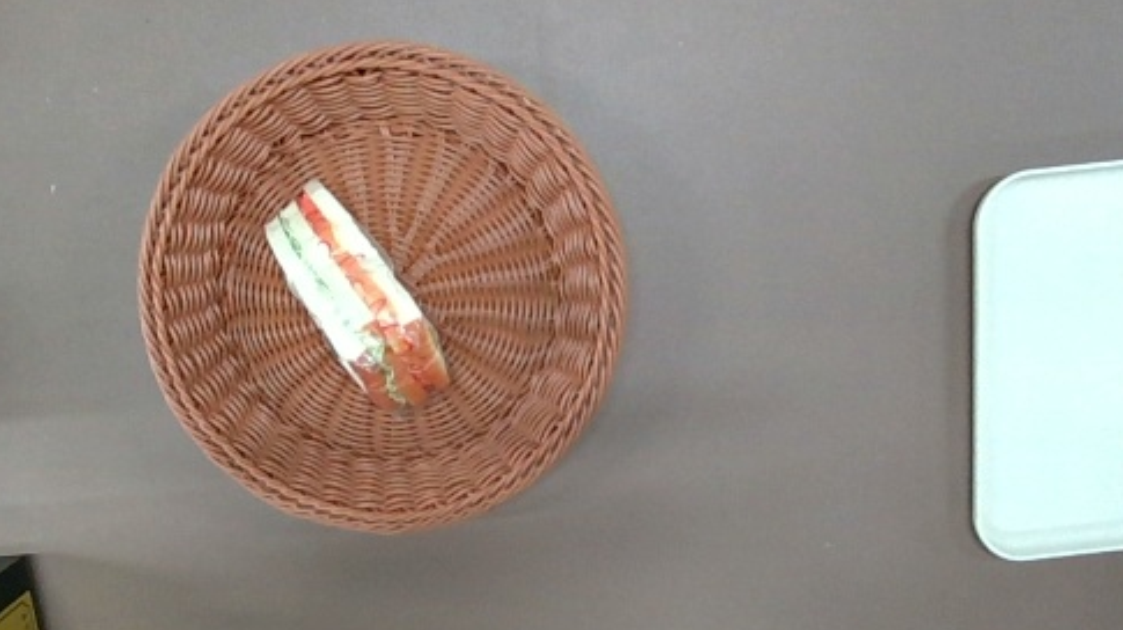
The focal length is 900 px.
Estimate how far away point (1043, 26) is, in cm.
56.2
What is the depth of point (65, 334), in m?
0.600
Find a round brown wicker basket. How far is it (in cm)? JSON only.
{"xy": [510, 415], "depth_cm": 59.0}
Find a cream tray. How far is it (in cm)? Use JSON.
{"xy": [1114, 362], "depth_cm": 60.1}
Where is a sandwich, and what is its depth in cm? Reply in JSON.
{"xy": [355, 292], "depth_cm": 48.1}
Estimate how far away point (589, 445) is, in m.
0.615
